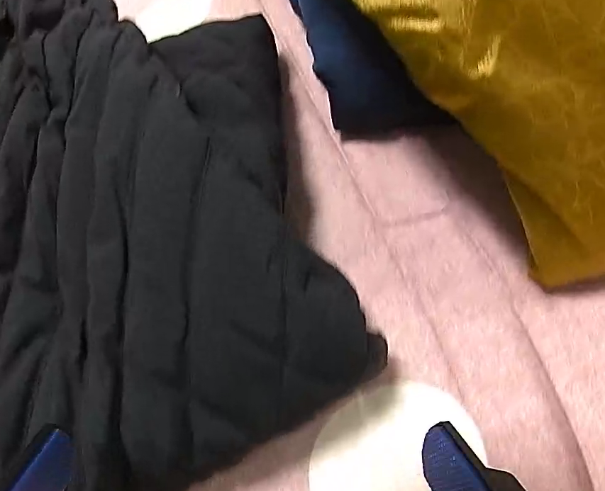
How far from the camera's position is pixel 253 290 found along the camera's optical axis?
0.137 metres

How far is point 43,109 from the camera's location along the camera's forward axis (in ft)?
0.649

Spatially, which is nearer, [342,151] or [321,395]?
[321,395]

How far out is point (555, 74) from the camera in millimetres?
108

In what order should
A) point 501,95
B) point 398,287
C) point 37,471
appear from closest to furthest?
point 37,471 → point 501,95 → point 398,287

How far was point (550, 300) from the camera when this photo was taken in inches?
6.07

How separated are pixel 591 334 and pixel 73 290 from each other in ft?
0.684

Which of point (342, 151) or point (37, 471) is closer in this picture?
point (37, 471)

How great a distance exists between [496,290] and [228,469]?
123mm

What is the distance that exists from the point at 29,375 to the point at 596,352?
23.2cm

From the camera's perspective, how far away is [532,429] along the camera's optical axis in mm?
134

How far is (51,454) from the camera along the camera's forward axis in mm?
81

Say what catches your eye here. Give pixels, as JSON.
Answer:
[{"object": "jacket", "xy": [76, 239]}]

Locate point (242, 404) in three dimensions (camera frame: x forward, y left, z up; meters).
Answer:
(0.135, 0.019, -0.051)

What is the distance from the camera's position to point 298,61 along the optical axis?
0.743 feet

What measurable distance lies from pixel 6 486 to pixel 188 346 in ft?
0.256

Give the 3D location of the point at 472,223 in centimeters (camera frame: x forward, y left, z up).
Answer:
(17.1, -7.0, 1.0)

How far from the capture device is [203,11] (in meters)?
0.265
